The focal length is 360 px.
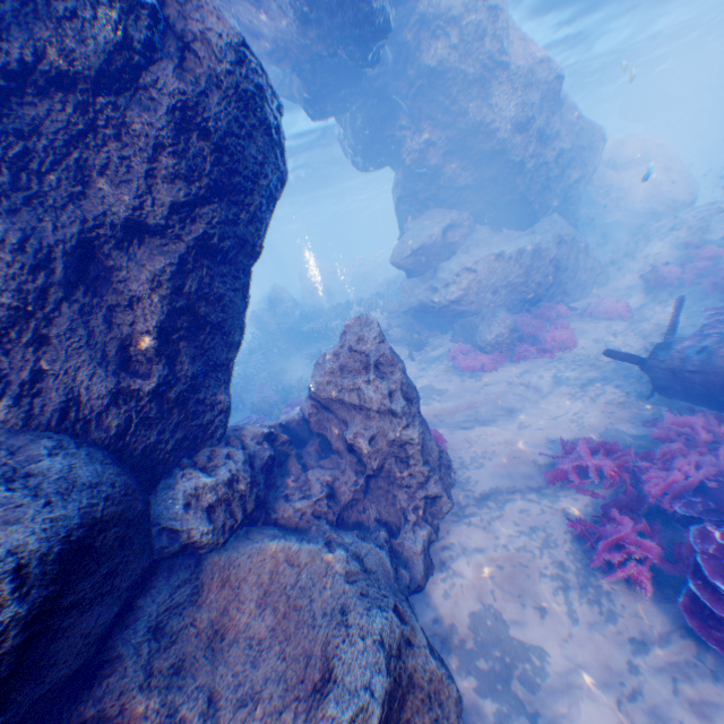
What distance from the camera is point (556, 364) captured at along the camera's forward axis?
11.7 meters

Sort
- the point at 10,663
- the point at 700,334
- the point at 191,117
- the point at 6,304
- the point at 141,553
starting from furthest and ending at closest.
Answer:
the point at 700,334, the point at 191,117, the point at 141,553, the point at 6,304, the point at 10,663

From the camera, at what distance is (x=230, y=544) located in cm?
482

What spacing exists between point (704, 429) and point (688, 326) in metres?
5.86

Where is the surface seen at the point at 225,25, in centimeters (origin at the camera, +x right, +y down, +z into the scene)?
(-158, -390, 420)

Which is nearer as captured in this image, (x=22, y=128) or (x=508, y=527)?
(x=22, y=128)

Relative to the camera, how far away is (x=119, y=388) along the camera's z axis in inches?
165

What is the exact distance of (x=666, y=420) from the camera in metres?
7.38

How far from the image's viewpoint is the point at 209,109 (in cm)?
421

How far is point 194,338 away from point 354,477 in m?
3.60

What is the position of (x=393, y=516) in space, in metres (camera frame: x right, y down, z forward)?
(0.56, 2.80, 6.55)

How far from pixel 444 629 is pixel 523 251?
12715mm

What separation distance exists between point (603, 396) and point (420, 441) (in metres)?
6.35

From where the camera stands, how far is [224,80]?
4.25 metres

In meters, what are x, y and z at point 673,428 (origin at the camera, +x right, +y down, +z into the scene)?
(6.16, 1.31, 7.16)

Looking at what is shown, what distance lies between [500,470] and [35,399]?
8064 mm

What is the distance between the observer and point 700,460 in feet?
20.4

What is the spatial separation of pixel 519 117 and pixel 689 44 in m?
35.8

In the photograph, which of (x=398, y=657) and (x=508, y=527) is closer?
(x=398, y=657)

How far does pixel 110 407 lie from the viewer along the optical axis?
407 cm

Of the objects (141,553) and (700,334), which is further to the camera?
(700,334)

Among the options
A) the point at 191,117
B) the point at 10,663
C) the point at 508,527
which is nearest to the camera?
the point at 10,663

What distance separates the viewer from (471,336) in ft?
45.4
